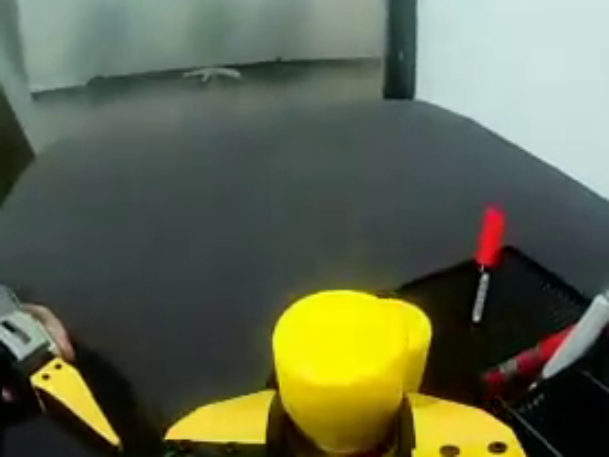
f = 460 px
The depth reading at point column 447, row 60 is 76 centimeters.
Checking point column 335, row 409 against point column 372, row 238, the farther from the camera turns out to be point column 372, row 238.
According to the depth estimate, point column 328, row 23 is 84 centimeters from the camera.
